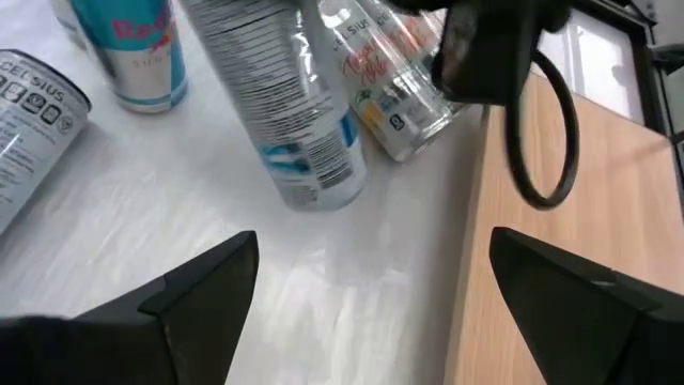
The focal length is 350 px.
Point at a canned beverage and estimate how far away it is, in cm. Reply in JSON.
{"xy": [260, 42], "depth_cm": 14.3}
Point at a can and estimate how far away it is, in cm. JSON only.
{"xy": [129, 31], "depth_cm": 18.4}
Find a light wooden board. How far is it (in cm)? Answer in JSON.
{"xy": [616, 222], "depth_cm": 27.7}
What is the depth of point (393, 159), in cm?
29.7
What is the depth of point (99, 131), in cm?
24.0
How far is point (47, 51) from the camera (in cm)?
25.1
